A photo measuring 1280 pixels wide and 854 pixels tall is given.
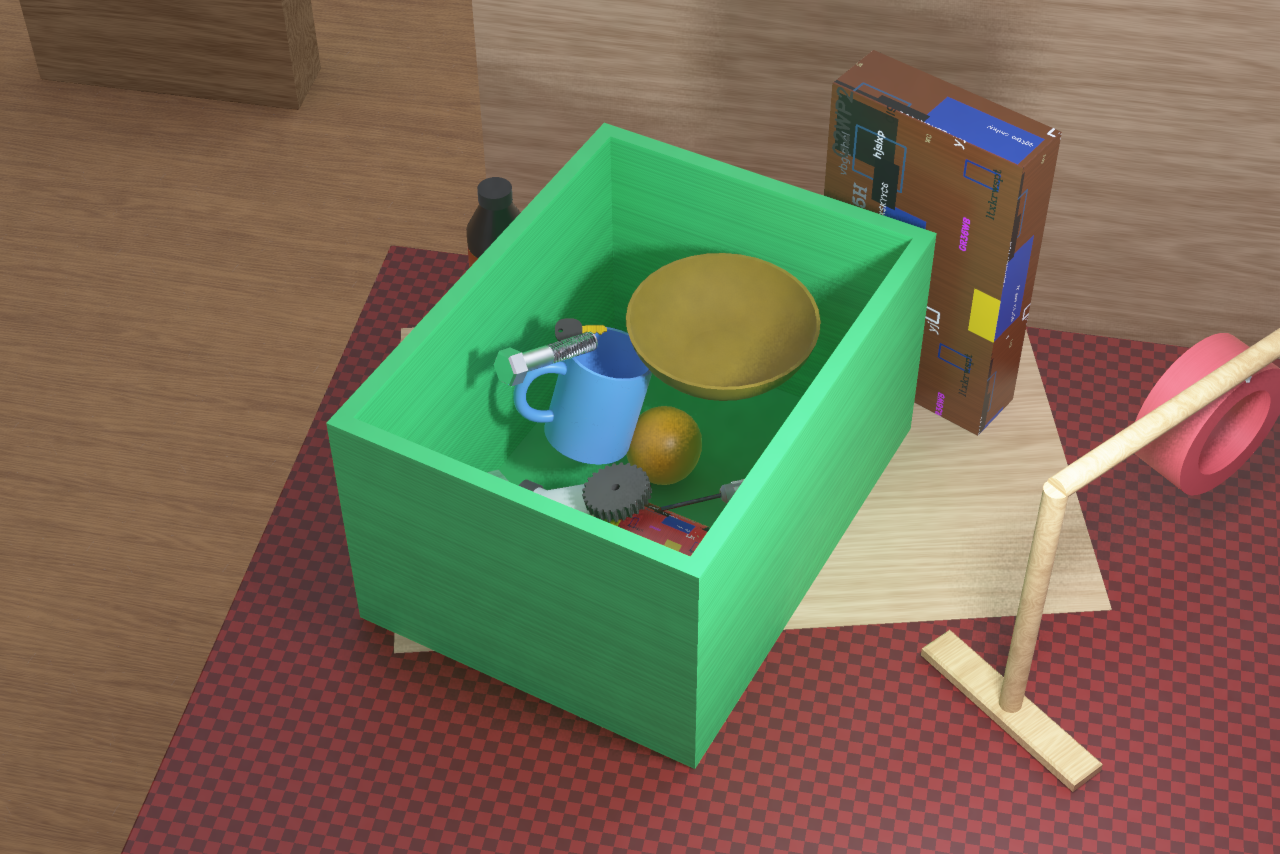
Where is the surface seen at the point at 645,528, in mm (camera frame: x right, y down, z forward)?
(4, 79, 1520)

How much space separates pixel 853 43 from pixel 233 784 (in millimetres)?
1023

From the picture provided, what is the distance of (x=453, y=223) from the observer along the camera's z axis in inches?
119.10

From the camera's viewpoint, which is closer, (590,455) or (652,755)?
(652,755)

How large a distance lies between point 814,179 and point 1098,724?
2.824ft

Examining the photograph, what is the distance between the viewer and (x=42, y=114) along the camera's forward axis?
3.227 m

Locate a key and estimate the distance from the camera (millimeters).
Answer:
(575, 329), 1561 millimeters

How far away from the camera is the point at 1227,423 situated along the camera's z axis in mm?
1489

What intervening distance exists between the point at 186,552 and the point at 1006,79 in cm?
123.0

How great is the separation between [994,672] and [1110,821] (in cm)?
14.4

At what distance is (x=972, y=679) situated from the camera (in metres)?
1.491

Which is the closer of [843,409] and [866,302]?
[843,409]

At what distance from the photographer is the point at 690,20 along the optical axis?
2.045 metres

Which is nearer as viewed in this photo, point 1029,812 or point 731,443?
point 1029,812

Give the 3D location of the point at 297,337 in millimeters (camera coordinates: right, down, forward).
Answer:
(-498, -130, 2848)

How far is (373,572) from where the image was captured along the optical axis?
4.910ft

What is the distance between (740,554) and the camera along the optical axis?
135.9 cm

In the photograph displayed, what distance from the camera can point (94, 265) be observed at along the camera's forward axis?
296.2cm
